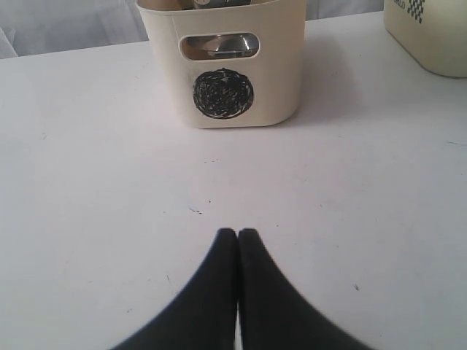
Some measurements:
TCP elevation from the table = 14.1 cm
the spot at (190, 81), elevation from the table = 7.1 cm
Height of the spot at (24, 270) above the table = 0.0 cm
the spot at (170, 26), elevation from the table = 13.0 cm
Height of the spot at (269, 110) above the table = 2.6 cm
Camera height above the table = 24.0 cm
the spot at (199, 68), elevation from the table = 8.5 cm
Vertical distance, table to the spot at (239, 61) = 9.1 cm
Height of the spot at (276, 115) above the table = 1.6 cm
